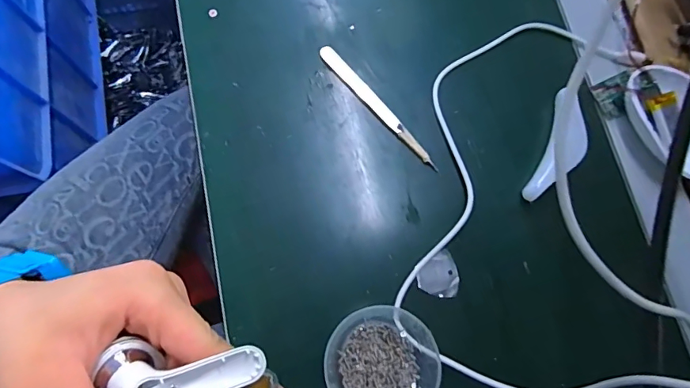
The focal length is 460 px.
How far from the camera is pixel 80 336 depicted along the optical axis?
191 mm

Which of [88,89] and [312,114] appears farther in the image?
[88,89]

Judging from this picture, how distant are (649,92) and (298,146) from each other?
25.9 centimetres

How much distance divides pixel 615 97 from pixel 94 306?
370 millimetres

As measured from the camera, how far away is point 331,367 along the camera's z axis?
0.284 metres

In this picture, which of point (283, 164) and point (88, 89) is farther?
point (88, 89)

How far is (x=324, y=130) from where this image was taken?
34.0 cm

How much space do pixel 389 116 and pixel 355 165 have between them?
0.045 meters

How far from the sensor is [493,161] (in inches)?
13.47

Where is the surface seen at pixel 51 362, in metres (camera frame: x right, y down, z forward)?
(-0.116, 0.067, 0.181)

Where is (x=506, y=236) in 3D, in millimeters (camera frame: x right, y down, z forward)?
(117, 31, 332)

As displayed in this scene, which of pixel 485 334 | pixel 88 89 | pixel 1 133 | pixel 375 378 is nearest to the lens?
pixel 375 378

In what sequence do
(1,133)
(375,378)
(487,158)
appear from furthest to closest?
1. (1,133)
2. (487,158)
3. (375,378)

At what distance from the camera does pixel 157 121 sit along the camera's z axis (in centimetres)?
57.0

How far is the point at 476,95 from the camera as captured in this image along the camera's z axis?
13.69 inches

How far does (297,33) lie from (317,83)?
0.047m

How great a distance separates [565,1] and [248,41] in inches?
10.18

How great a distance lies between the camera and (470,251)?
338 mm

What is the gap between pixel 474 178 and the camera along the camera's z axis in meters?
0.345

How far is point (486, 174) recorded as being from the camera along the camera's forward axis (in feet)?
1.124

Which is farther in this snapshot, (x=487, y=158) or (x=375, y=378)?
(x=487, y=158)

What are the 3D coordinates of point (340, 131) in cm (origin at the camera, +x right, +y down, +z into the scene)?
(-0.3, -4.6, 33.9)

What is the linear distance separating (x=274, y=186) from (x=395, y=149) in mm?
93
